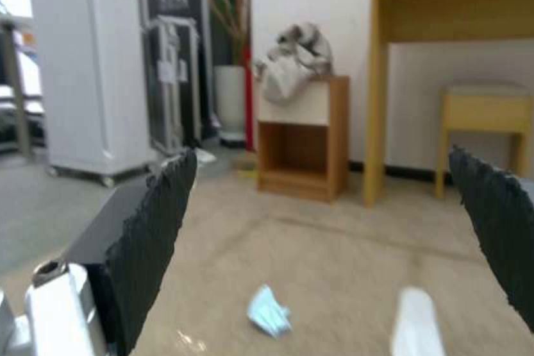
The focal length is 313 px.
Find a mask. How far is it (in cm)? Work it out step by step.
Position in the image: (268, 313)
Endpoints: (252, 297), (287, 331)
Apparent size = sqrt((287 - 252)^2 + (331 - 297)^2) = 49 px
Physical size ≈ 11.7 cm
Distance = focal length * physical size / apparent size = 313 * 11.7 / 49 = 74.7 cm
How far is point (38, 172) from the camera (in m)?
1.907
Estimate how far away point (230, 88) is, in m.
2.326
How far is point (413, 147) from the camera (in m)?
1.707
